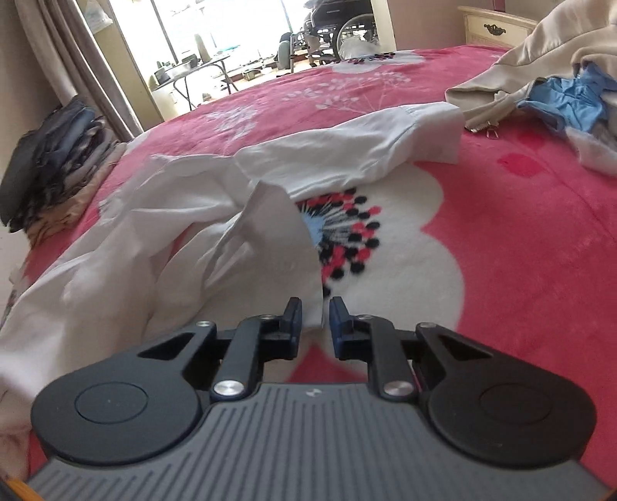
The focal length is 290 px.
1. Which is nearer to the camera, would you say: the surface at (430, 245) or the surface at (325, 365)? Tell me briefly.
the surface at (325, 365)
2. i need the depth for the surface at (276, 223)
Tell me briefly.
15.4 centimetres from the camera.
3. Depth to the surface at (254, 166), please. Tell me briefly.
Close to 29.1 centimetres.
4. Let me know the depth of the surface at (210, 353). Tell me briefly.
Approximately 7.8 centimetres.
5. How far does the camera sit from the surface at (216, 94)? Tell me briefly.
That's 239.1 centimetres.
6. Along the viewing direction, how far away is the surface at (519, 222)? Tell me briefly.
17.8 centimetres, roughly.
